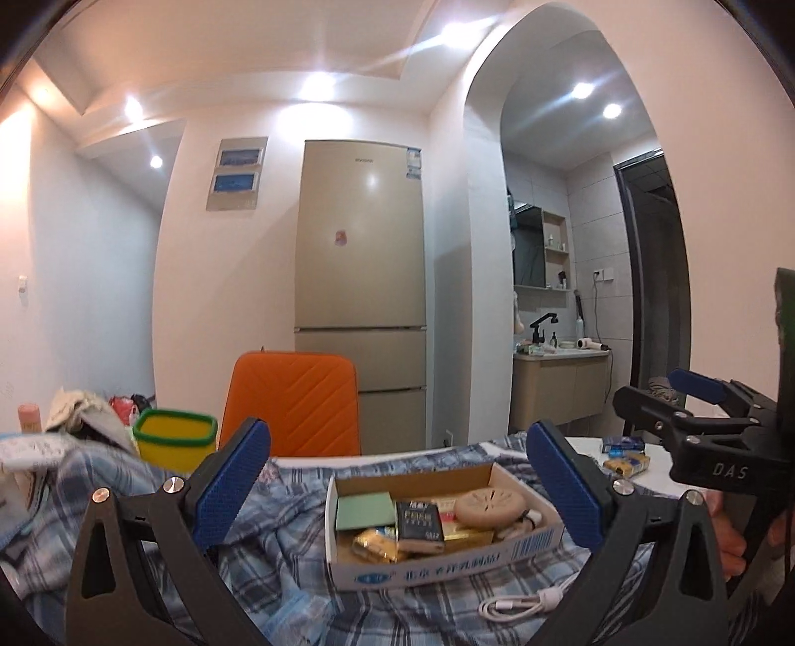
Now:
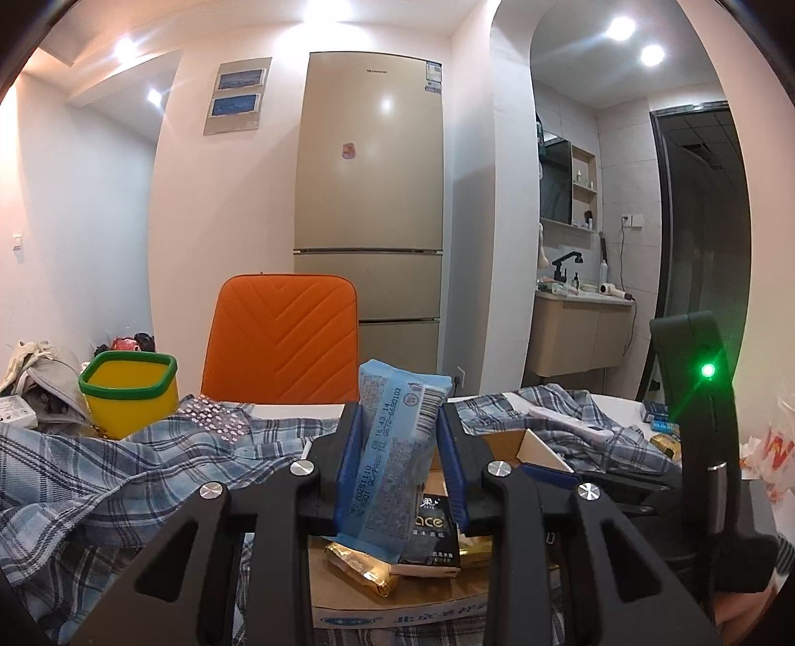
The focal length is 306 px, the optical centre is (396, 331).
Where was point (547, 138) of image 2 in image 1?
[518, 206]
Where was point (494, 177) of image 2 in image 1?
[470, 254]
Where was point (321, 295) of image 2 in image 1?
[326, 371]
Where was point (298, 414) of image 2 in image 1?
[317, 464]
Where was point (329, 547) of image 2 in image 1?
[356, 540]
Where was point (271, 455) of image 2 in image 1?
[299, 491]
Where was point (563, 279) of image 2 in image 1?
[541, 339]
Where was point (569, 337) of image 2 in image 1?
[548, 393]
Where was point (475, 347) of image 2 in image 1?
[460, 410]
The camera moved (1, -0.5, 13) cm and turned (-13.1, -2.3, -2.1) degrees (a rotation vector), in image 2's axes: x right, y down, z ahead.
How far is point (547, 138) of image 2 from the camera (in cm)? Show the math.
Same point in image 1: (518, 206)
Lens distortion: too large to triangulate
Depth ~ 149.7 cm
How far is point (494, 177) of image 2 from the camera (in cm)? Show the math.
Same point in image 1: (470, 254)
Lens distortion: too large to triangulate
Depth ~ 111.1 cm
